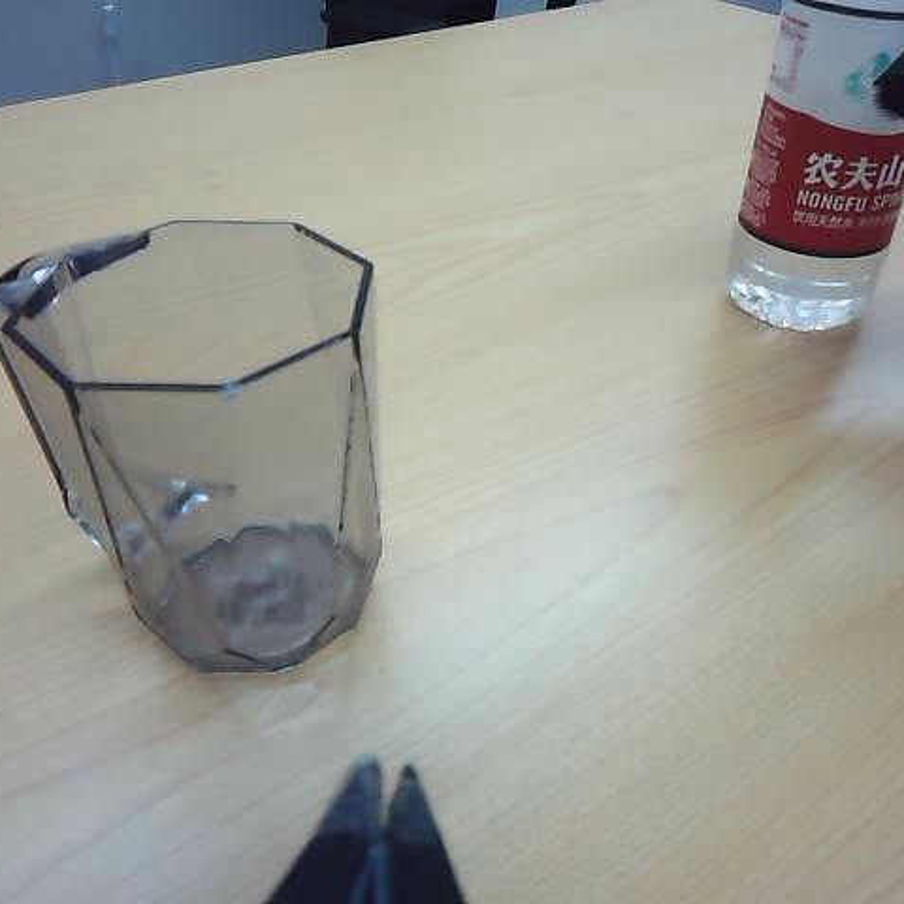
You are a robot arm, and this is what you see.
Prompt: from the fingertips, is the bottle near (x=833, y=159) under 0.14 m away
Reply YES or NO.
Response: NO.

